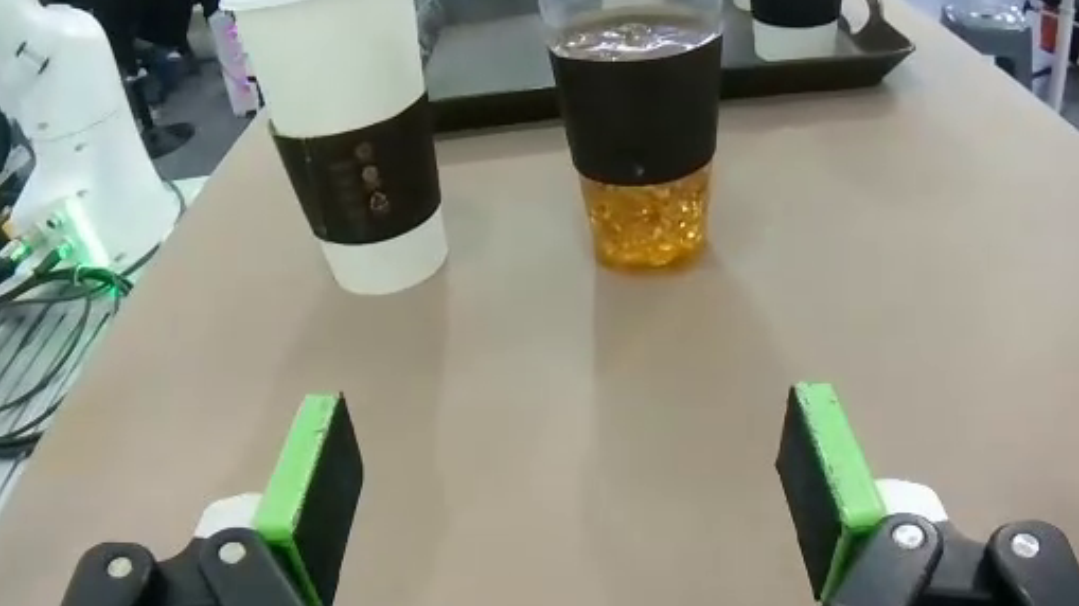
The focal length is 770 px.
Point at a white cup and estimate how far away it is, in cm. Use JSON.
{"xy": [348, 107], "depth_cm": 31.0}
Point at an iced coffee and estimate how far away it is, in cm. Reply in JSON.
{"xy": [630, 66], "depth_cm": 29.5}
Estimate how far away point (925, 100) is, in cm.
49.0
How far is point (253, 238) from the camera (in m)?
0.427
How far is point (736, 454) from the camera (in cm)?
25.8
